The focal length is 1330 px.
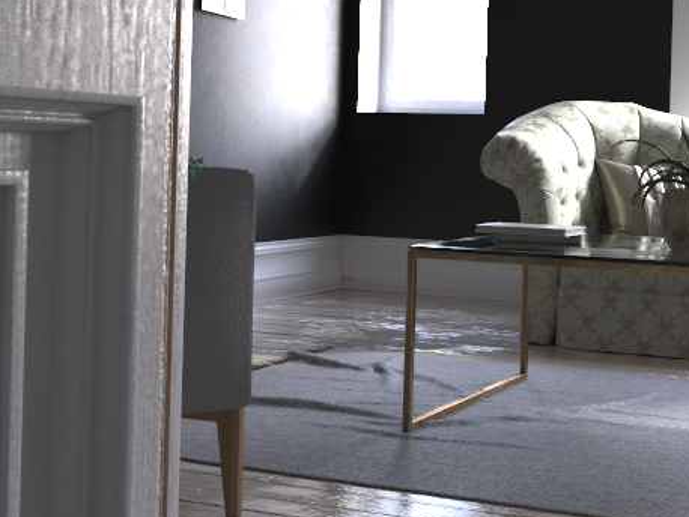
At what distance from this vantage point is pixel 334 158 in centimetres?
809

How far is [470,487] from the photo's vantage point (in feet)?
11.1

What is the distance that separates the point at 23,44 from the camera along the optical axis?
1107 mm

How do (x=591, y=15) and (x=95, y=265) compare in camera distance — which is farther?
(x=591, y=15)

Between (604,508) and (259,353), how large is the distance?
255 centimetres

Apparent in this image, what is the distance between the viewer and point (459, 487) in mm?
3388

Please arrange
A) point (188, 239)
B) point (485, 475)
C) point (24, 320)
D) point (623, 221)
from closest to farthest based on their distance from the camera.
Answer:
1. point (24, 320)
2. point (188, 239)
3. point (485, 475)
4. point (623, 221)

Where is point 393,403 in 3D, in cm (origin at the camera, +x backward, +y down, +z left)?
(-447, 48, -16)

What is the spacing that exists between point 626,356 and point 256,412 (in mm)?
2001

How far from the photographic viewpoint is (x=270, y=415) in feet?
14.0

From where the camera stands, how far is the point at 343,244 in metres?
8.19

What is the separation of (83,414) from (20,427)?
7cm

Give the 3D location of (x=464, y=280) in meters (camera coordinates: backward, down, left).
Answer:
(-7.83, 0.13, -0.70)

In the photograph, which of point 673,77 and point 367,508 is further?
point 673,77

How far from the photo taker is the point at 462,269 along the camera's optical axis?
785 cm

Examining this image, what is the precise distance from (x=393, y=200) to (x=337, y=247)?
0.45 meters

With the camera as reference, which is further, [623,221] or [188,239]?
[623,221]

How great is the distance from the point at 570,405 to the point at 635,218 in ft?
6.23

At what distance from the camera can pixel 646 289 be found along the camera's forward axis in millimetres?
5722

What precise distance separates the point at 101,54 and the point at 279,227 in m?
6.34

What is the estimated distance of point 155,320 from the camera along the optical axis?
1.30 m

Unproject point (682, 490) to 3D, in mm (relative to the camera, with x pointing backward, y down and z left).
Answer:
(-3380, 591, -859)

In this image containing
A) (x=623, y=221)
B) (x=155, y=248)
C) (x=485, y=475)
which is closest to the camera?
(x=155, y=248)
